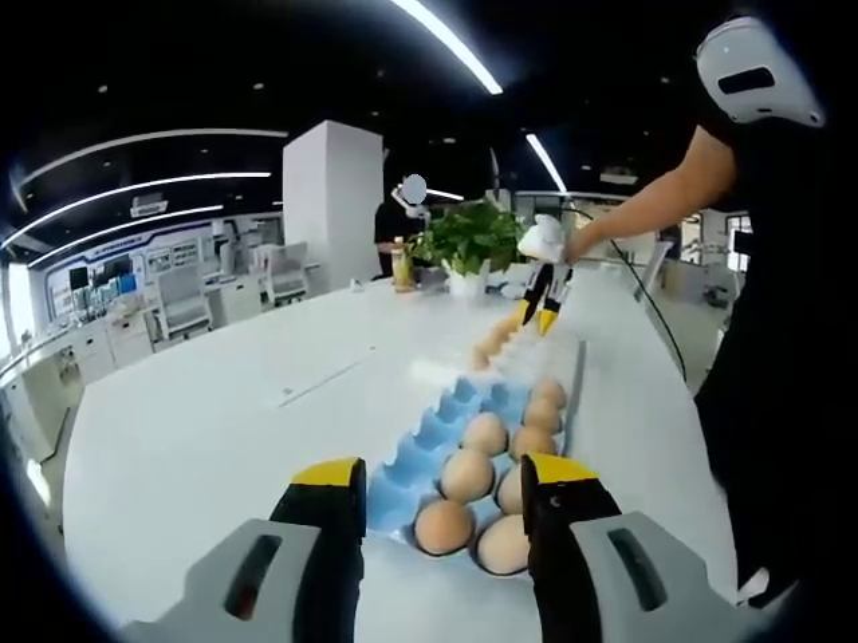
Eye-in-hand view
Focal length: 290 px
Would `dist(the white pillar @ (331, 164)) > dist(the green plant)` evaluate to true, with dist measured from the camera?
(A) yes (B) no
A
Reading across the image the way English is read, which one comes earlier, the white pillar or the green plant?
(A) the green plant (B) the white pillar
B
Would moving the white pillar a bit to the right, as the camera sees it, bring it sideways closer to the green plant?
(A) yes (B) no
A
